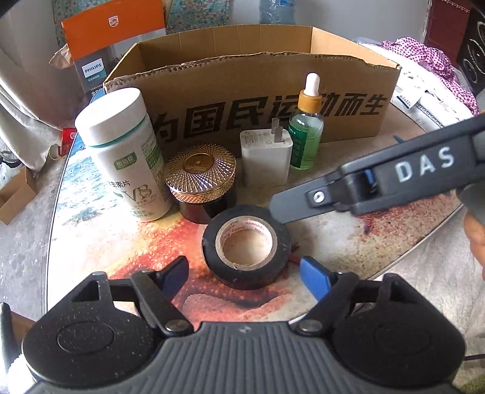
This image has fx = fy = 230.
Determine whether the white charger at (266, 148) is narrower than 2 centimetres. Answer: No.
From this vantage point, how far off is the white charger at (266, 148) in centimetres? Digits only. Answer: 17.9
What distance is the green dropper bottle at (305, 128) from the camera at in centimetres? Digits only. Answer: 19.0
